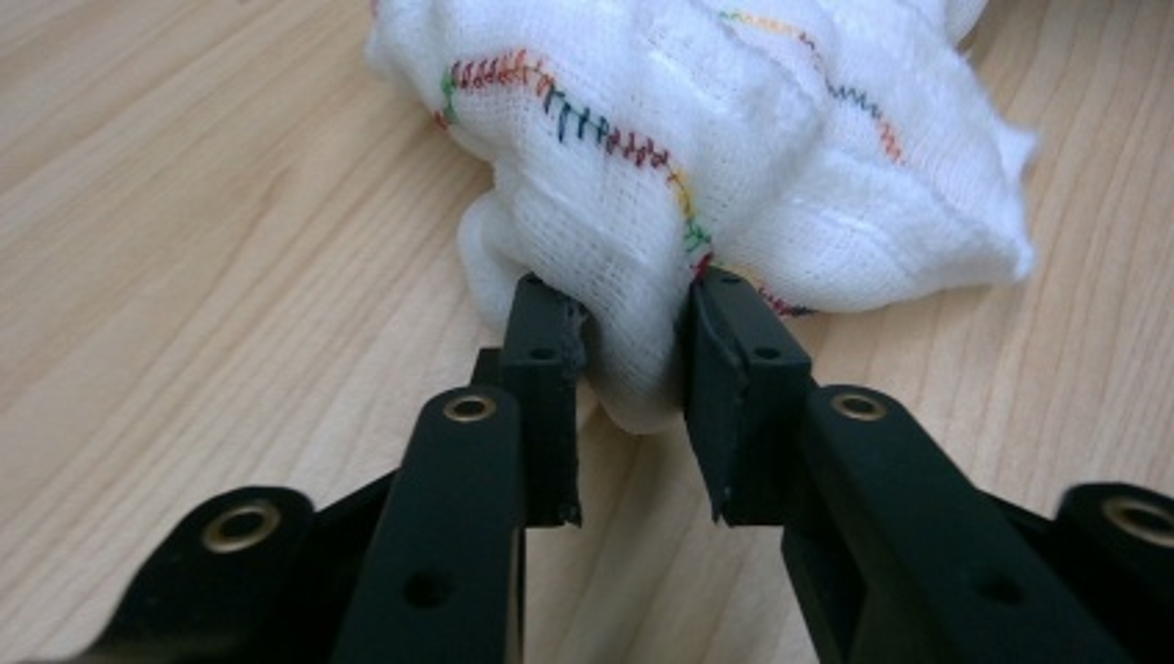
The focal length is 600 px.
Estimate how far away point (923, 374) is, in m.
0.122
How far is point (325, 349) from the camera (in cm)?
12.8
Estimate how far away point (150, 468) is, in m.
0.117
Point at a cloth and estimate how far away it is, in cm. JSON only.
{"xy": [768, 139], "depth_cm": 9.5}
